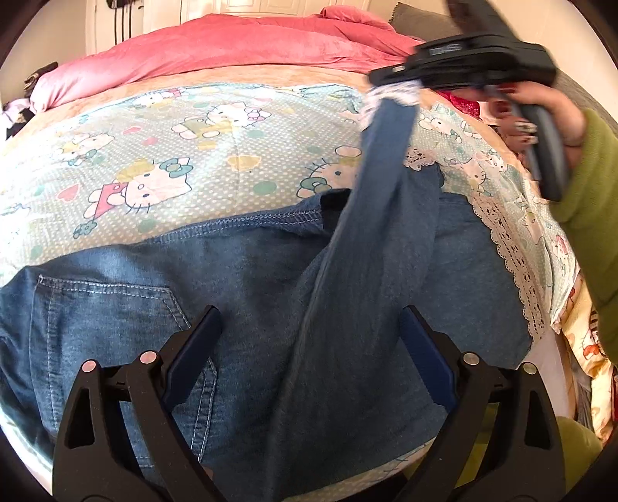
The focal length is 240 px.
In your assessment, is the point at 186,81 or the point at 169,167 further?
the point at 186,81

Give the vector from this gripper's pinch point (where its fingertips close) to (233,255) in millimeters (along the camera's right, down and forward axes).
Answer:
(-47, -30, 13)

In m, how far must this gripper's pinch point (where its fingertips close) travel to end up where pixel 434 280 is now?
0.103

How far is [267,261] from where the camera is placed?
0.143 metres

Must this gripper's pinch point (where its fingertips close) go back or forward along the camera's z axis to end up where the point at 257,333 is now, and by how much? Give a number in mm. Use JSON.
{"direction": "back", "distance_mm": 22}

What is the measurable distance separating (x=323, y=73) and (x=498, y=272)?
0.627 metres

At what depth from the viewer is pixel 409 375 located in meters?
0.119

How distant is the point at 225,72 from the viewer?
0.432m

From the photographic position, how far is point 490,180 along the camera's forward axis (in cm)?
30.8

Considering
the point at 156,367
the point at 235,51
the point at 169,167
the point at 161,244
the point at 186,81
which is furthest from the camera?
the point at 235,51

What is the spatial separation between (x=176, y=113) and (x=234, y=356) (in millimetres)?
347

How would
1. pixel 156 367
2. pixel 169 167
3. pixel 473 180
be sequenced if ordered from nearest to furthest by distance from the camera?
1. pixel 156 367
2. pixel 169 167
3. pixel 473 180

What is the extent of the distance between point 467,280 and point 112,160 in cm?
39.8

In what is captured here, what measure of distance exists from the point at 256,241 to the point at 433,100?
89.1cm

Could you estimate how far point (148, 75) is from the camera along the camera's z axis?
1.293 ft

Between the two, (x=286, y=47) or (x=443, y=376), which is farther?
(x=286, y=47)

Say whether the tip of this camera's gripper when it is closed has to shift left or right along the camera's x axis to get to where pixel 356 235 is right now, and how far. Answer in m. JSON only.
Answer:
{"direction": "right", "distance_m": 0.028}

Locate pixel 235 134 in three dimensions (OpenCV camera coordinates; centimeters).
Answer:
(-9.0, -13.6, 25.6)

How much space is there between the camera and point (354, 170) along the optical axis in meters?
0.242

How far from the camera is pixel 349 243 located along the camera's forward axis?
132 mm

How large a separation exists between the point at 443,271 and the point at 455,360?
124 millimetres

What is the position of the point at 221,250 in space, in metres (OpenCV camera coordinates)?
(-0.055, 0.003, 0.144)

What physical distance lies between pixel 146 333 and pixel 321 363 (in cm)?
9.4

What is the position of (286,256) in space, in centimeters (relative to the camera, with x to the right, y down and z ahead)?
(-1.4, 0.6, 14.6)

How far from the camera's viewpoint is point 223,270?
135 mm

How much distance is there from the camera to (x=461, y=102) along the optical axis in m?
0.747

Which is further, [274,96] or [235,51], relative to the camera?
[235,51]
